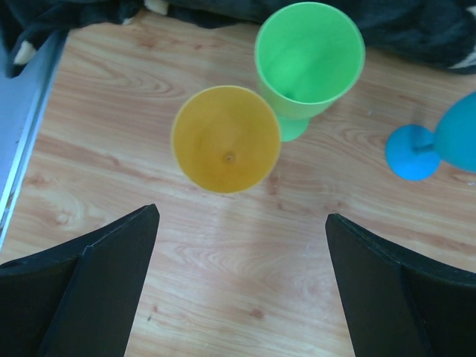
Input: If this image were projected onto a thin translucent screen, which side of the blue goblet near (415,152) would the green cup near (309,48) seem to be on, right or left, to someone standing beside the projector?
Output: Left
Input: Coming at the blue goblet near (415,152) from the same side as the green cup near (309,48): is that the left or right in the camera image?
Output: Left
